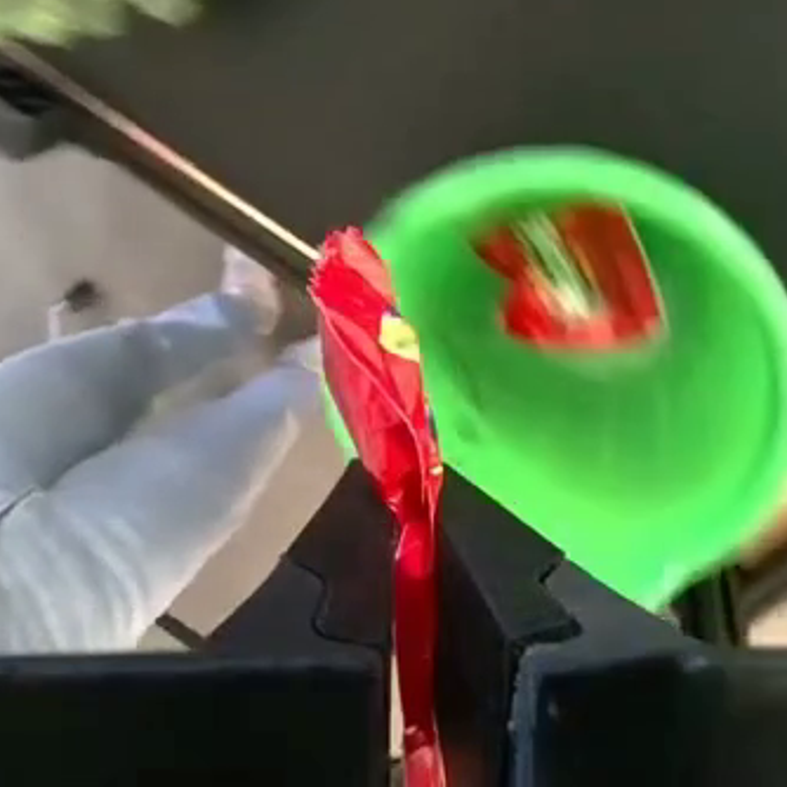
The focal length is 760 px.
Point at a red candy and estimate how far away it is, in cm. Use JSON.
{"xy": [382, 448], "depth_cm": 9.0}
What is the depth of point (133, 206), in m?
1.367
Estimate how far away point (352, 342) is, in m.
0.094
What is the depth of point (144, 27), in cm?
39.6
